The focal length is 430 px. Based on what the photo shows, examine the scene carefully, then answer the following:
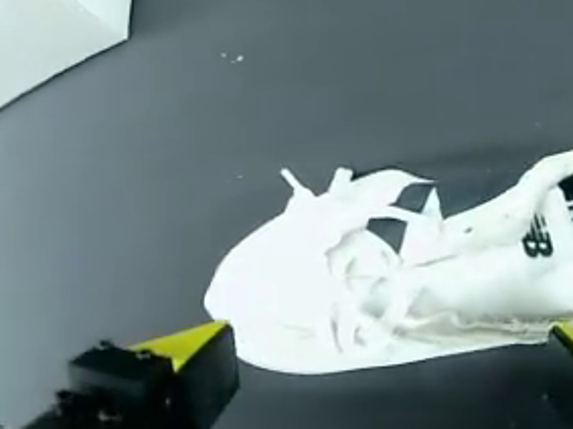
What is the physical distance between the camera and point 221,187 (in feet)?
1.002

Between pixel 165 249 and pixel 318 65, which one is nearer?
pixel 318 65

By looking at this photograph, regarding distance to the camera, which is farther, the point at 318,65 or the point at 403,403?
the point at 318,65

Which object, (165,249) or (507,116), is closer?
(507,116)

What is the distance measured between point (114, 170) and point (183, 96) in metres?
0.089

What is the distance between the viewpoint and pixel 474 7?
246 mm

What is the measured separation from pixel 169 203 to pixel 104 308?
0.118 metres

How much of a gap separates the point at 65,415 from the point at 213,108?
0.895 feet

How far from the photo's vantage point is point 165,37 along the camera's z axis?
1.097ft

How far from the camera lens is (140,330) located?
0.331 metres

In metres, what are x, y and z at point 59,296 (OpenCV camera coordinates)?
(-0.225, 0.081, 0.370)

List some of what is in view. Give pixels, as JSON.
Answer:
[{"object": "sneaker", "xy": [438, 280]}]

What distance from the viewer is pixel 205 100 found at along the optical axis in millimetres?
315

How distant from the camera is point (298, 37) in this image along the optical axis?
0.951 feet

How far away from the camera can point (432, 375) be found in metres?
0.249

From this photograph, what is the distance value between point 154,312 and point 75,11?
0.808ft

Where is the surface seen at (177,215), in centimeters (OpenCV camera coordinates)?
(-8.4, 0.2, 31.9)

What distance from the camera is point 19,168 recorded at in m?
0.402
